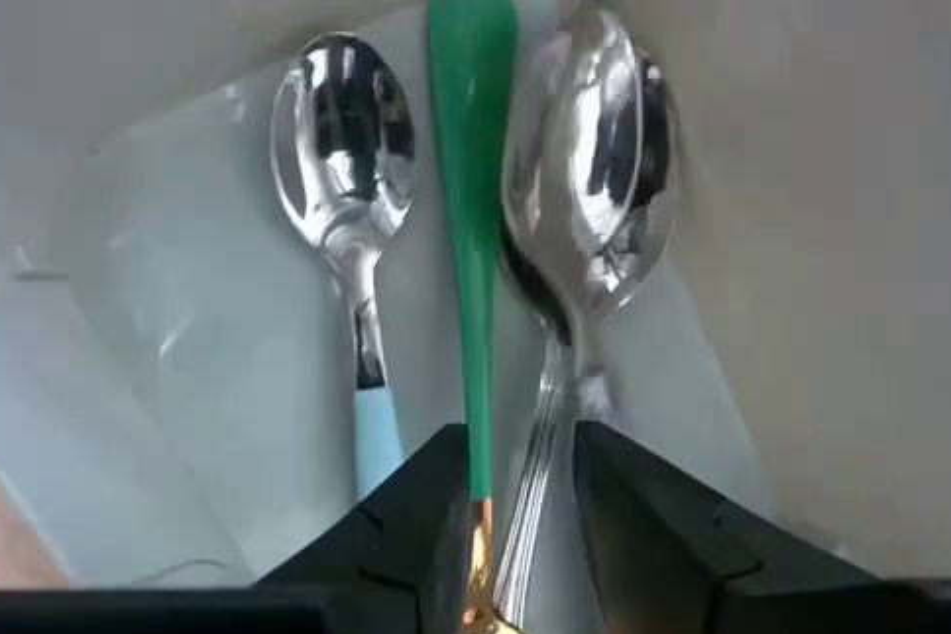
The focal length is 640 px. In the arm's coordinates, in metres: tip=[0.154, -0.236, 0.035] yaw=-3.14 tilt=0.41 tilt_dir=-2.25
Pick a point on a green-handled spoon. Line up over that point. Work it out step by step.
Green-handled spoon: at (476, 234)
Going straight down, the gripper lands at: (470, 421)
Error right in the image ≈ -0.001 m
Error up in the image ≈ 0.043 m
Image right, in the arm's axes = (cos(yaw), sin(yaw)) = (cos(-3.14), sin(-3.14)) = (-1.000, -0.002)
Image up, in the arm's axes = (-sin(yaw), cos(yaw)) = (0.002, -1.000)
Move = error right × image right + error up × image up = -0.001 × (-1.000, -0.002) + 0.043 × (0.002, -1.000) = (0.001, -0.043) m
Goal = tip + move = (0.154, -0.236) + (0.001, -0.043) = (0.155, -0.279) m
Length of the move = √(0.001² + (-0.043)²) = 0.043 m
Already lined up (within 0.02 m)? 0.043 ≥ 0.02, so no
